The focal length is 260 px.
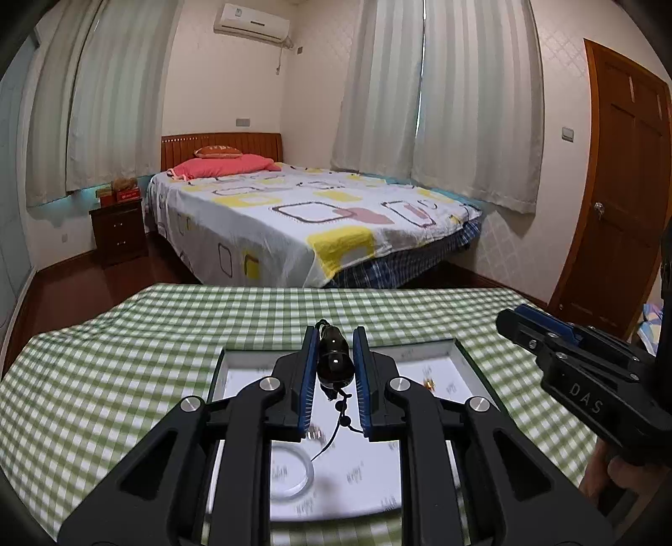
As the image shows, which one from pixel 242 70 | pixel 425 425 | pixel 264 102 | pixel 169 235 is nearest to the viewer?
pixel 425 425

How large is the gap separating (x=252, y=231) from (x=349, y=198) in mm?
556

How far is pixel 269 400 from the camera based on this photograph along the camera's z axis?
2.68 inches

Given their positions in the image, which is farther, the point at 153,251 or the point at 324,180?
the point at 153,251

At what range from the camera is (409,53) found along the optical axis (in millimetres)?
1368

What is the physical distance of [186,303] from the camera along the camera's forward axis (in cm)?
45.4

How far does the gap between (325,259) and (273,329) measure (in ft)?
0.724

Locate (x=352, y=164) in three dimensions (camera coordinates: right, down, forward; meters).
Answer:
(0.130, -0.896, 2.053)

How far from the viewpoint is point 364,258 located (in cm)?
68.5

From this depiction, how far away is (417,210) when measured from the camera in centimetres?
115.9

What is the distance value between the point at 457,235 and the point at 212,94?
248.7 centimetres

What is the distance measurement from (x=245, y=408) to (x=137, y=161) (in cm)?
239.1

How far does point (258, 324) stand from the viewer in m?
0.428

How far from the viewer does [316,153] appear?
2.397 m

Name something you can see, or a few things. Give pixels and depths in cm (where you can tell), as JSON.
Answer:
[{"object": "green-rimmed tray", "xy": [467, 361], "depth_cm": 31.5}, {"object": "thin black cord", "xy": [338, 425]}, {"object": "dark bead pendant", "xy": [334, 363], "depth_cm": 10.4}, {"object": "pale bangle", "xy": [292, 471]}, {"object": "checked tabletop", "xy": [105, 378]}]

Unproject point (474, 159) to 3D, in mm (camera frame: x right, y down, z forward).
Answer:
(874, -709, 1371)

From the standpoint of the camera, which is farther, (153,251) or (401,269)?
(153,251)

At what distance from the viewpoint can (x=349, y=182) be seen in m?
1.595
